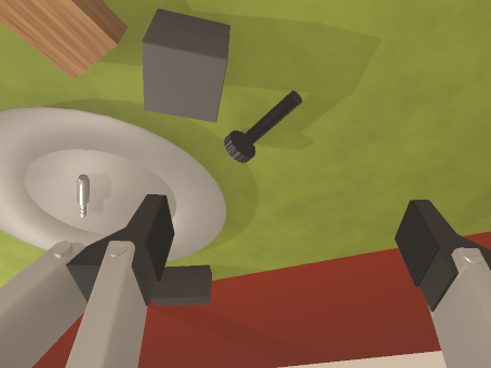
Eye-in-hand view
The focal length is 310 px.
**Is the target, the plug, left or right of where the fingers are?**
Left.

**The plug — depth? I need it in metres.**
0.312 metres.

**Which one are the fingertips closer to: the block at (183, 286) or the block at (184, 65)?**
The block at (184, 65).

